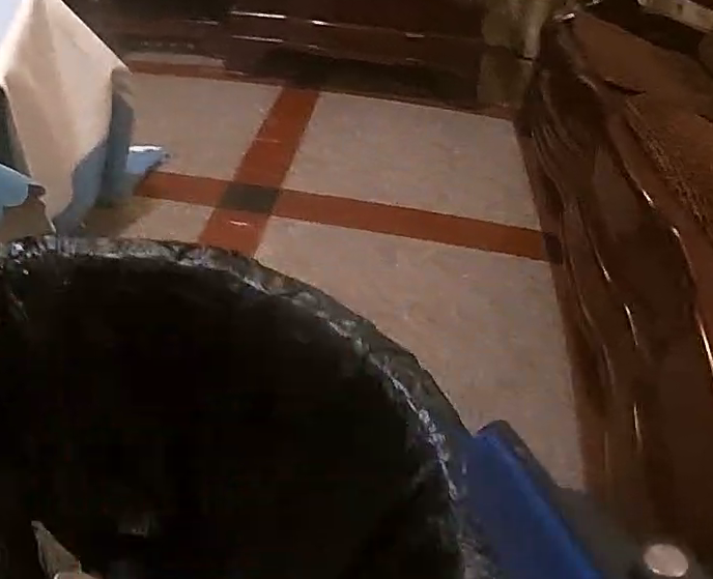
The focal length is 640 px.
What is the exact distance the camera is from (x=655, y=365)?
72.4 cm

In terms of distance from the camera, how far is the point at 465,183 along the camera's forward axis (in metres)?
1.502

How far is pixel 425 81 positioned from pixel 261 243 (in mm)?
1007

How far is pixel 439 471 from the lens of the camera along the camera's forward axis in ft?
0.765

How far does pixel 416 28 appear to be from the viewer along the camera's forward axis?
1.747 m

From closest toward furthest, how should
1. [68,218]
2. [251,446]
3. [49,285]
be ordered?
1. [49,285]
2. [251,446]
3. [68,218]

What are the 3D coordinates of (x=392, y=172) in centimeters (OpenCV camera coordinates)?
(8.8, -27.3, 149.3)

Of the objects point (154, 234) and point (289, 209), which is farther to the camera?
point (289, 209)

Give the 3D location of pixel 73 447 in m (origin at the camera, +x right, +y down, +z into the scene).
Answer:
(-0.162, 0.096, 0.341)

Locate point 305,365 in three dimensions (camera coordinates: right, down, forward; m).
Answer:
(-0.023, 0.035, 0.293)

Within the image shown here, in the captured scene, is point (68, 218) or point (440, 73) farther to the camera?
point (440, 73)

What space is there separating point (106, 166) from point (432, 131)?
3.013 ft

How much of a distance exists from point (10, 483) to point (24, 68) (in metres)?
0.552

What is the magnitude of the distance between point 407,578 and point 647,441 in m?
0.563

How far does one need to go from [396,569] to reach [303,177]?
1252 mm

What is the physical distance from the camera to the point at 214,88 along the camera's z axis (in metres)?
1.788

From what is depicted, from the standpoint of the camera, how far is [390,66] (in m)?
1.946

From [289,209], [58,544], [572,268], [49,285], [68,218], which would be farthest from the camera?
[289,209]

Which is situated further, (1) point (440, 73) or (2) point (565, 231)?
(1) point (440, 73)

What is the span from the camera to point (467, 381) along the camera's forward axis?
0.999 metres

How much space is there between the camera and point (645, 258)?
0.819 m

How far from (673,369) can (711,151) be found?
44.0cm

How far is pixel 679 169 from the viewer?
85.6 cm
